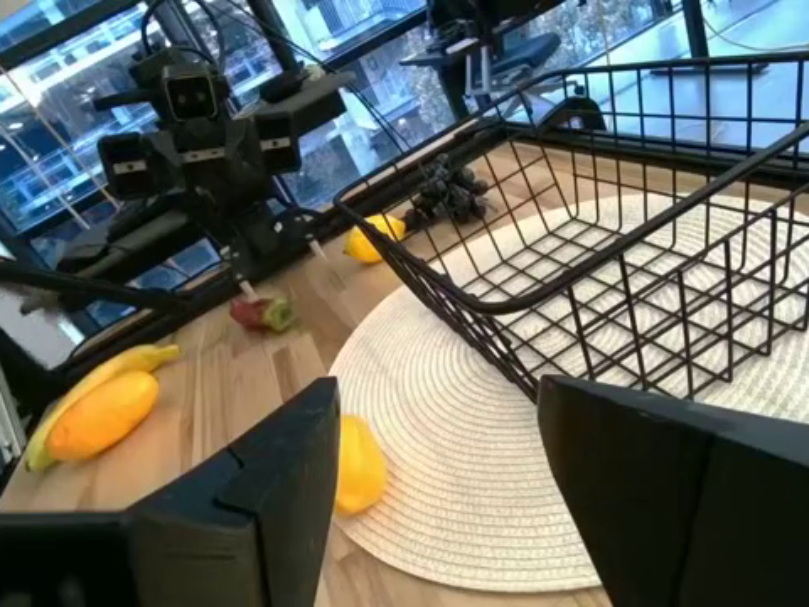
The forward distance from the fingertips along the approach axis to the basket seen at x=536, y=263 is 36 cm.
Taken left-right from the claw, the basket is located 11 cm right.
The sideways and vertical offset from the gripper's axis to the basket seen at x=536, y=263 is 11 cm right and 8 cm down.
